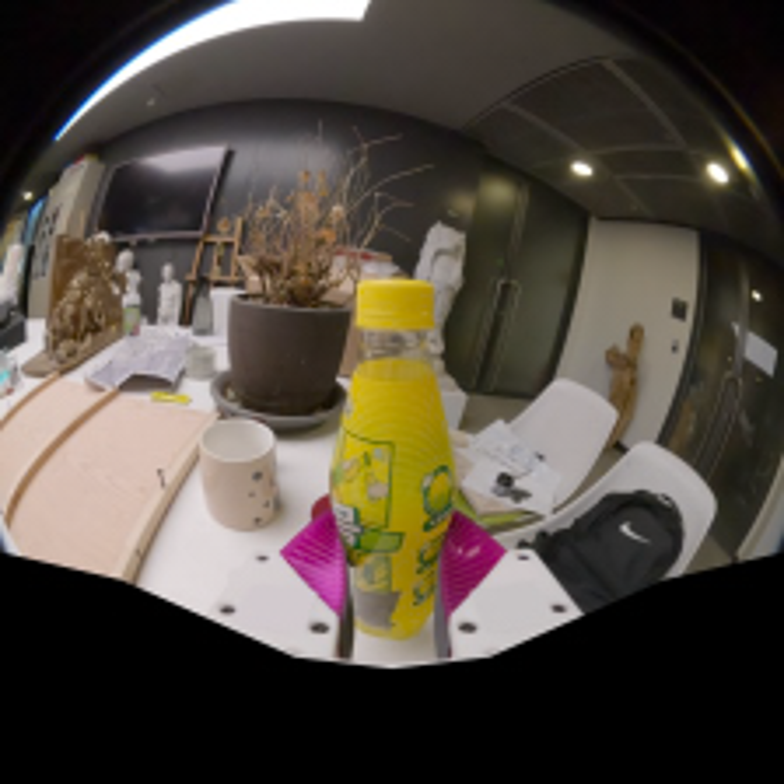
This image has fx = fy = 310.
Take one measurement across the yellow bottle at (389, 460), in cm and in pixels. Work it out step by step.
True size: about 4.1 cm
Opposite edges: (334, 460), (449, 460)
Size in pixels = 449 - 334 = 115 px
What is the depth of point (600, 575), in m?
0.425
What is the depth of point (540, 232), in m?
2.870
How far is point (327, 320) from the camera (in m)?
0.463
